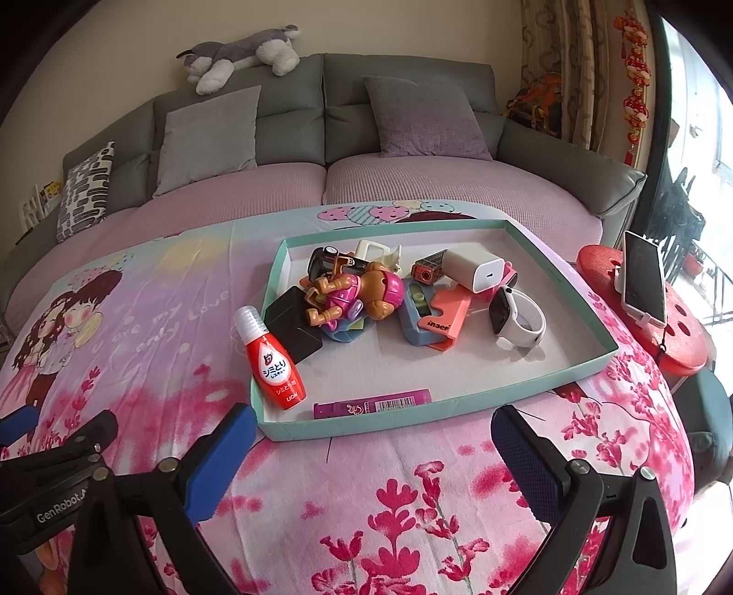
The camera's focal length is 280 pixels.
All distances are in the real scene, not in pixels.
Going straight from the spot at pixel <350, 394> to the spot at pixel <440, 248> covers 22 cm.
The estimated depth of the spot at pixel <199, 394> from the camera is 20 cm.
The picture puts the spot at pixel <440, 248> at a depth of 33 cm.
